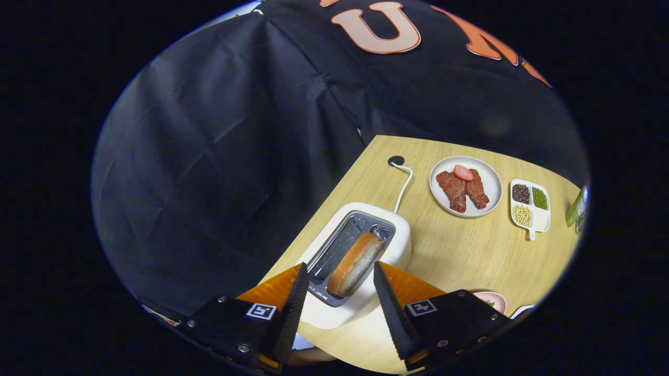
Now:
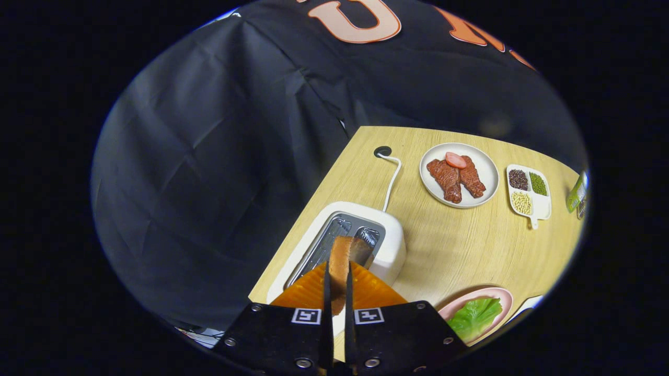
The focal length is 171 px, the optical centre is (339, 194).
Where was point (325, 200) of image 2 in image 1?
[339, 202]
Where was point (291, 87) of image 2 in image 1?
[312, 92]
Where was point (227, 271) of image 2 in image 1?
[232, 265]
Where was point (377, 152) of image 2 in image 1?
[391, 161]
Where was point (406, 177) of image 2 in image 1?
[416, 186]
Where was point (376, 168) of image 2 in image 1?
[388, 176]
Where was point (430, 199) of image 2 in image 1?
[437, 208]
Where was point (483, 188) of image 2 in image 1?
[486, 200]
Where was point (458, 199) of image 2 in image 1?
[462, 209]
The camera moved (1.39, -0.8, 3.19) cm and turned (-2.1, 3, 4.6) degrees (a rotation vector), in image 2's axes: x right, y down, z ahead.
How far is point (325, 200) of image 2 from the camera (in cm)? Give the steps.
In image 1: (339, 202)
Lens distortion: small
With the camera's turn undone = (339, 202) rotated by (2.1, -3, -4.6) degrees = (330, 196)
Parallax in x = 330 - 325 = 5 px, too small to triangulate
Depth by eye ≈ 47.6 cm
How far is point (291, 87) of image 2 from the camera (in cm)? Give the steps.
In image 1: (312, 92)
Lens distortion: too large to triangulate
Depth by eye ≈ 64.1 cm
